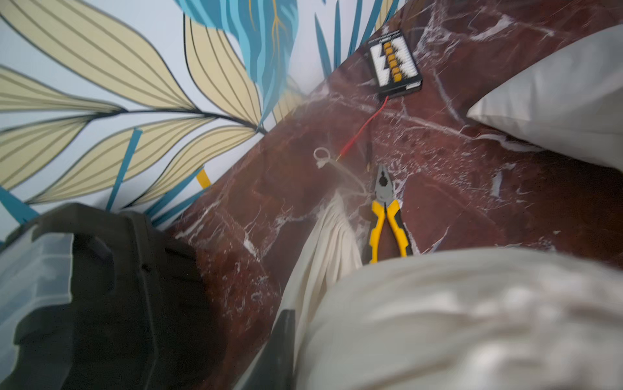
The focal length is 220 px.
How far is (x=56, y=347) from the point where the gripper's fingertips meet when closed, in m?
0.188

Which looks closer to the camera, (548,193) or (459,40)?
(548,193)

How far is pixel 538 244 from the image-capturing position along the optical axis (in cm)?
22.5

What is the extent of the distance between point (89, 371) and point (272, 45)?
0.424 metres

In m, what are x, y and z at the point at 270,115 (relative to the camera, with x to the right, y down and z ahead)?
(-0.081, -0.146, 0.437)

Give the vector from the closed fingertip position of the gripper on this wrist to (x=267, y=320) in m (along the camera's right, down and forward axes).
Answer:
(-0.056, 0.102, 0.185)

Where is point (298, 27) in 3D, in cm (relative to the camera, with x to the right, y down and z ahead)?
(-2.1, -27.3, 38.2)

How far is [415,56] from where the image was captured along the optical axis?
1.295ft

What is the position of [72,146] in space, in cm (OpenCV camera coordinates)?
(-30.6, -5.7, 27.9)

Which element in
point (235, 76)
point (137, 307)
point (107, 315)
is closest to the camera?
point (107, 315)

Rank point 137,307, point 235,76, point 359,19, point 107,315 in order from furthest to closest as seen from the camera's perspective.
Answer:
point 359,19, point 235,76, point 137,307, point 107,315

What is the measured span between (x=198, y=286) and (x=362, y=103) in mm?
381

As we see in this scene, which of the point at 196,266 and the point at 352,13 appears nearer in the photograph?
the point at 196,266

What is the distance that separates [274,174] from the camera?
0.383 metres

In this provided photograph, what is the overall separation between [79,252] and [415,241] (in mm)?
348

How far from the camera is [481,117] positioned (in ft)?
0.924

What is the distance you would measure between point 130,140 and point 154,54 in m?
0.118

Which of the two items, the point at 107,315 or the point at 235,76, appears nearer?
the point at 107,315

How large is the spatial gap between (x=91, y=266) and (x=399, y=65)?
18.74 inches

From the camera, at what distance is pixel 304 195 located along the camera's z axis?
13.53 inches

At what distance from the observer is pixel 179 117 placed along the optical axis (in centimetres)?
33.9

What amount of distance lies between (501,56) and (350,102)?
23.4 cm

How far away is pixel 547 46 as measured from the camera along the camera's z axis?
0.319 meters

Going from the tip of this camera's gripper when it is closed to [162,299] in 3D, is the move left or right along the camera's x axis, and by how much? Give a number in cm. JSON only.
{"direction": "left", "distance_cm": 15.5}

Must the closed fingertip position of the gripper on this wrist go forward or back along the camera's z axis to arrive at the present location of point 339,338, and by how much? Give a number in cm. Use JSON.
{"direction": "back", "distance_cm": 2.1}

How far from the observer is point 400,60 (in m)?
0.377

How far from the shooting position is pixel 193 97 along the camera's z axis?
337 mm
